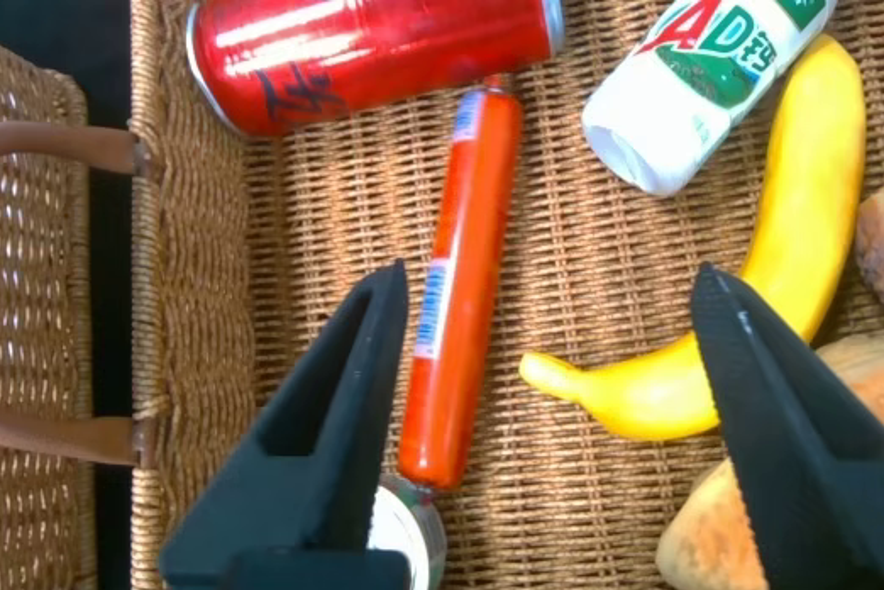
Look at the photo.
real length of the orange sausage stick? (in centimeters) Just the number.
17.2

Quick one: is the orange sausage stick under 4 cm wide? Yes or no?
Yes.

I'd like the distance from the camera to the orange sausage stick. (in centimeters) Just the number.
22.3

